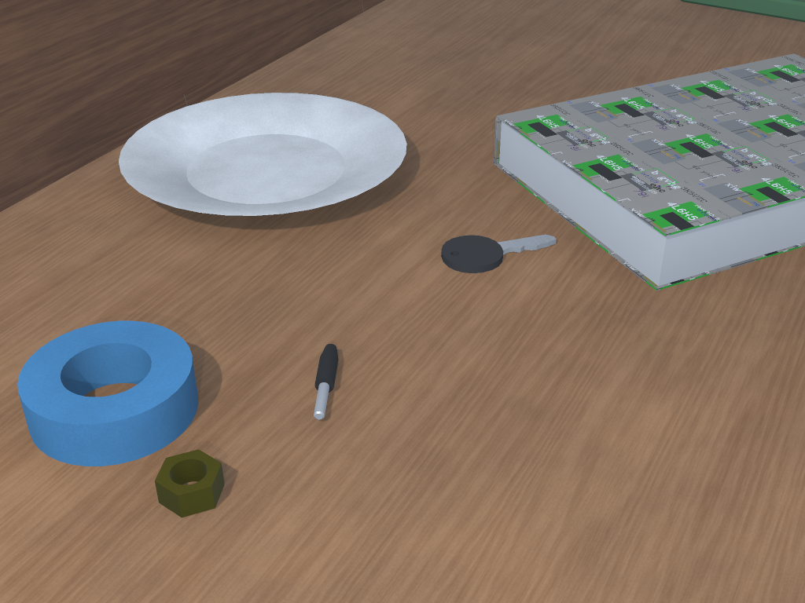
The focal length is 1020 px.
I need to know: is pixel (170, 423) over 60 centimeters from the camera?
No.
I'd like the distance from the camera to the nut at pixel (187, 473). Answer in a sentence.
In this image, the depth of the nut at pixel (187, 473) is roughly 34.2 centimeters.
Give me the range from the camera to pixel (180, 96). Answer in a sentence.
The camera sees pixel (180, 96) at a depth of 87.7 centimeters.
